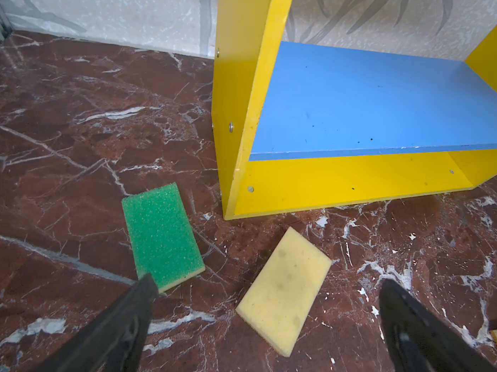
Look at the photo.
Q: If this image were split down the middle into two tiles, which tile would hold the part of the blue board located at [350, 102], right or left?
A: right
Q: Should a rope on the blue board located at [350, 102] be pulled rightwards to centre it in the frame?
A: no
